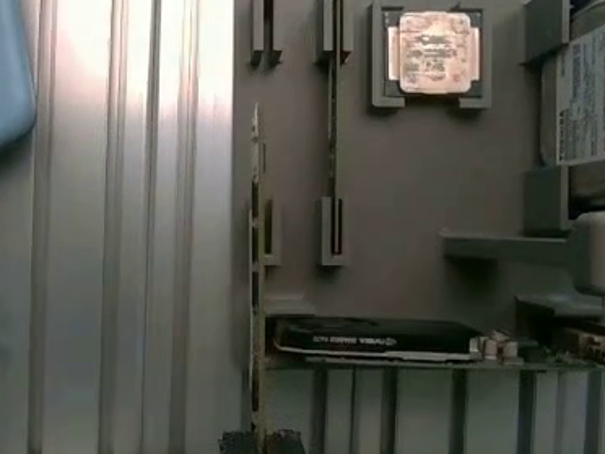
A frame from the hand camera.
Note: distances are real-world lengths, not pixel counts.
range point (584, 181) to point (557, 404): 13.7 cm
distance camera to point (88, 435): 34.0 cm
range delta point (277, 422) minus point (491, 251): 4.8 cm
closer to viewer point (352, 332) vs point (47, 357): point (352, 332)
point (584, 181) observed depth: 32.7 cm
camera range to point (557, 404): 38.4 cm
